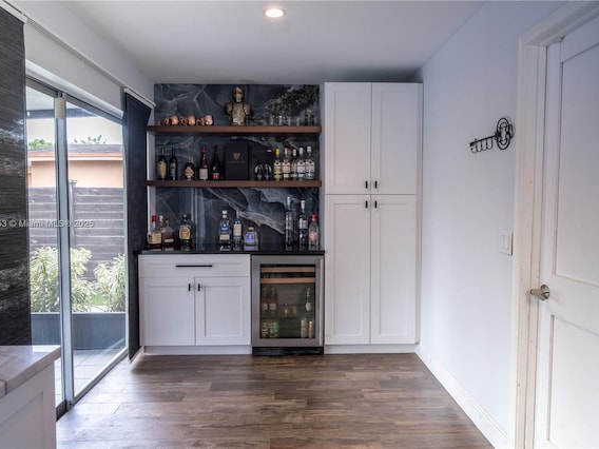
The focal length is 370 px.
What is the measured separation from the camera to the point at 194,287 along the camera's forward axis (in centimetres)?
306

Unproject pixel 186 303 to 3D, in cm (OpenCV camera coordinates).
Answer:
(-95, 66, 307)

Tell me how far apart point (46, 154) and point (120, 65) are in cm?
98

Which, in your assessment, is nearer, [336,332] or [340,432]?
[340,432]

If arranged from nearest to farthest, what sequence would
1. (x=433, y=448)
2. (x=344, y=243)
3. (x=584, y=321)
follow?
(x=584, y=321), (x=433, y=448), (x=344, y=243)

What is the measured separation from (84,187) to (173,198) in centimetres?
106

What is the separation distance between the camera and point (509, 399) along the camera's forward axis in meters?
1.83

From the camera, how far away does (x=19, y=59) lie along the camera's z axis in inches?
63.9

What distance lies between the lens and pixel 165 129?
10.5ft

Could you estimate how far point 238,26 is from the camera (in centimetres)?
232

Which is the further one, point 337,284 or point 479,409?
point 337,284

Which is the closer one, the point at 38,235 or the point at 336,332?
the point at 38,235

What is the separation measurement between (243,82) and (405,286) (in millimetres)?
2345

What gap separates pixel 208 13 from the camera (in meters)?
2.15

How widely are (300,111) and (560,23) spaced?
230 cm

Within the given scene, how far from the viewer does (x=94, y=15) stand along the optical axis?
7.05 ft

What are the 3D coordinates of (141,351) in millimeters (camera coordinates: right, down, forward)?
(-1344, 1083, 3121)

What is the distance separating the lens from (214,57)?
2799 mm

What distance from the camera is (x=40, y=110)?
2.06 meters

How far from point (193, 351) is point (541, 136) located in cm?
291

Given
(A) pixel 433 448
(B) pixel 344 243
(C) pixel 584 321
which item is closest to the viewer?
(C) pixel 584 321

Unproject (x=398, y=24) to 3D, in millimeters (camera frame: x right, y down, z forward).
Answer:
(619, -1256, 2318)

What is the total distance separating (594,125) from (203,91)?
3030mm
